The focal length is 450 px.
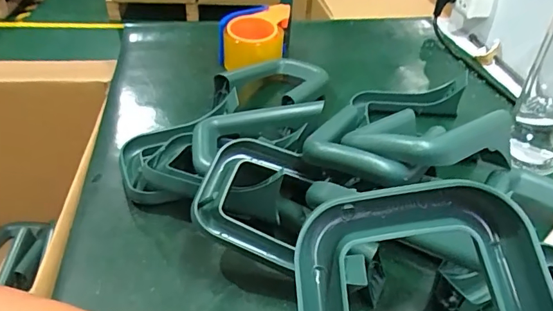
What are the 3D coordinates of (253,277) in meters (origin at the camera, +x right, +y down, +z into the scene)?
(-0.023, 0.114, 0.415)

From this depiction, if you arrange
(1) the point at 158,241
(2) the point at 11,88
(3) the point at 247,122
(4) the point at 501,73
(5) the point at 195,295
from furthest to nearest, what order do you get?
(4) the point at 501,73
(2) the point at 11,88
(3) the point at 247,122
(1) the point at 158,241
(5) the point at 195,295

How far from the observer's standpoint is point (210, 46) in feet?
2.606

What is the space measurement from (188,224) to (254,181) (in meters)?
0.086

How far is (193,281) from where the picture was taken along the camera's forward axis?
1.331 feet

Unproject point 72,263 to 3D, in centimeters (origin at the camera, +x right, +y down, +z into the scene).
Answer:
(-19.6, 10.4, 42.2)

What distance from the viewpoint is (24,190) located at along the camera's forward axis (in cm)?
72.0

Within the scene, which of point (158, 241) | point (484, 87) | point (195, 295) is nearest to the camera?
point (195, 295)

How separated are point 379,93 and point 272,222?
0.286 metres

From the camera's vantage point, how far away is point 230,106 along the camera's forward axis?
563 millimetres

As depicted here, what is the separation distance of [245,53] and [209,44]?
0.115 meters

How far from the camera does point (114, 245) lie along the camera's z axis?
43.4cm

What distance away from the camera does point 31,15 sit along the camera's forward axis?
2.404m

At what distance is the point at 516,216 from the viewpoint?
0.695 ft

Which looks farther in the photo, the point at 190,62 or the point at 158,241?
the point at 190,62

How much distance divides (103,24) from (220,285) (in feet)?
7.668

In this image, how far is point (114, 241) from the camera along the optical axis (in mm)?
438

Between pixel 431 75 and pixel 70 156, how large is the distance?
1.936 ft

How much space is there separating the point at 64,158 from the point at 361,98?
456mm

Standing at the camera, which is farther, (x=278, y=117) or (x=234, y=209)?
(x=278, y=117)

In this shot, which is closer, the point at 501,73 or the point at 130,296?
the point at 130,296

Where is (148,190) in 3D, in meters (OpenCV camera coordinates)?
(-0.135, 0.037, 0.465)

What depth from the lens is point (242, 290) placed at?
0.403 metres
